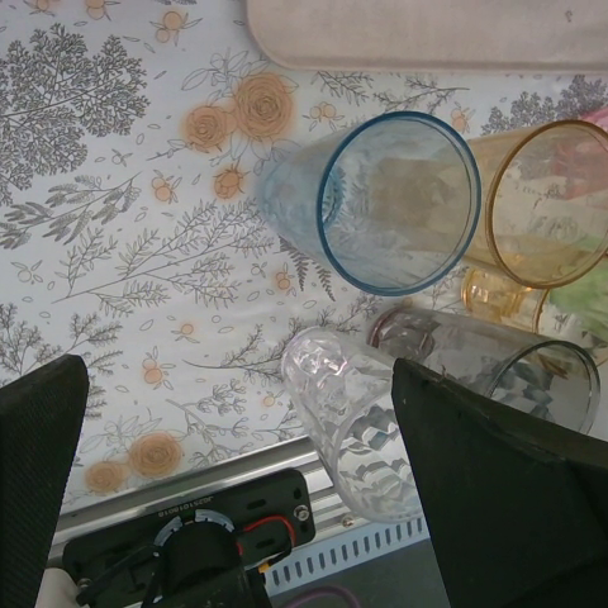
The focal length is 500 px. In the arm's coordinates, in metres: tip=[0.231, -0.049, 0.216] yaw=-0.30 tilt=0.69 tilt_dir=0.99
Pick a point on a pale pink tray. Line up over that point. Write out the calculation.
Pale pink tray: at (304, 34)
Spot straight below the gripper: (173, 270)
Error right in the image: about 0.090 m
Error up in the image: about 0.157 m
Image right, in the arm's axes = (cos(yaw), sin(yaw)) = (cos(-0.30), sin(-0.30)) = (0.955, -0.296)
Image up, in the arm's axes = (-sin(yaw), cos(yaw)) = (0.296, 0.955)
Move = error right * image right + error up * image up = 0.090 * (0.955, -0.296) + 0.157 * (0.296, 0.955) = (0.132, 0.123) m
New position = tip + move = (0.231, -0.049) + (0.132, 0.123) = (0.363, 0.074) m
Length of the move = sqrt(0.132^2 + 0.123^2) = 0.180 m
Lined up to begin with (within 0.02 m)? 0.180 >= 0.02, so no
